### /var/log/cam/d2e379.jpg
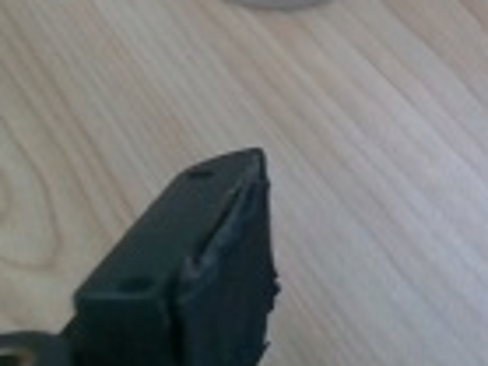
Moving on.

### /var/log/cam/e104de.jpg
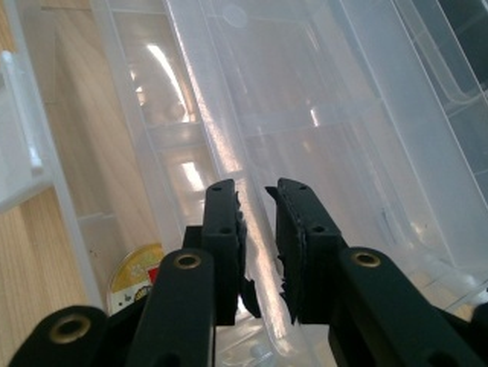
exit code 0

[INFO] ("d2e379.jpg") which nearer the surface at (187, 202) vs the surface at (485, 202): The surface at (187, 202)
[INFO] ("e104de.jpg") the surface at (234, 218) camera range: 0.09 m
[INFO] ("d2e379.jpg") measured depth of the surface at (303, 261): 0.17 m
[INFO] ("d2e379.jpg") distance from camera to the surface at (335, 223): 0.17 m
